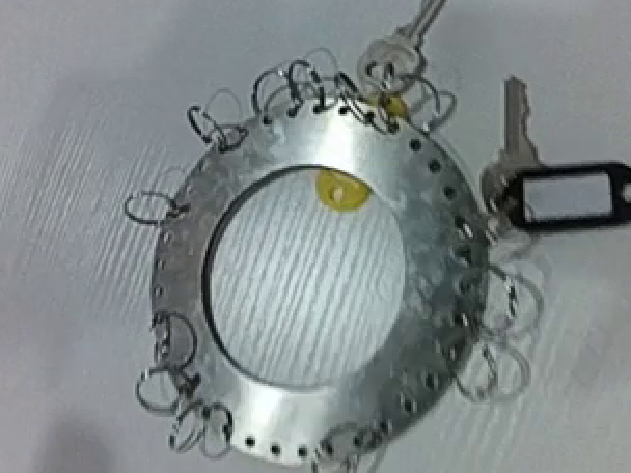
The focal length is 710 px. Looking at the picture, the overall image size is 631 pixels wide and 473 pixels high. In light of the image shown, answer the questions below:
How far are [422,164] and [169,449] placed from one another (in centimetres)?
15.1

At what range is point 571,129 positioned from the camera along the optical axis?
0.229 m

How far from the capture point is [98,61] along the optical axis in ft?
1.150

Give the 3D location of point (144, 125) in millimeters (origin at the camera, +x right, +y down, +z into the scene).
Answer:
(-80, -51, 323)

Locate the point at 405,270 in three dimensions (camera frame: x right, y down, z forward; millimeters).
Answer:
(31, 12, 246)

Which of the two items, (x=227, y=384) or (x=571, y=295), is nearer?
(x=571, y=295)

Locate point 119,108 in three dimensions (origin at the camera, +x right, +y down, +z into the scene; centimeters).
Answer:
(-9.6, -6.1, 33.4)

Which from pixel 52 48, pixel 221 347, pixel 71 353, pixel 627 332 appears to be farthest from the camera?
pixel 52 48

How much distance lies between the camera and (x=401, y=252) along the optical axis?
0.817 feet

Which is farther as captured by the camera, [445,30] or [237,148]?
[237,148]

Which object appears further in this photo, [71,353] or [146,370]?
[71,353]

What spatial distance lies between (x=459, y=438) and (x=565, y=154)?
0.335 feet

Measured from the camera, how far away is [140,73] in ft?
1.093

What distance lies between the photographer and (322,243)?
0.264 metres

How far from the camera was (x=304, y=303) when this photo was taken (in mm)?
262

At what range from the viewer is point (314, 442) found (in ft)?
0.814

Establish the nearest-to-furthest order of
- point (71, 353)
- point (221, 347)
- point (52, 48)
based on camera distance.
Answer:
1. point (221, 347)
2. point (71, 353)
3. point (52, 48)

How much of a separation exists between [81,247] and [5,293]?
6.0 centimetres

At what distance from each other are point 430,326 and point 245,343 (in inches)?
2.92

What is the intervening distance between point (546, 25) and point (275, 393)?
0.168 meters

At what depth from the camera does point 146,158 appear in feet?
1.040

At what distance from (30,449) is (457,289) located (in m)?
0.218

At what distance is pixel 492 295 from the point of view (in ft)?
0.753
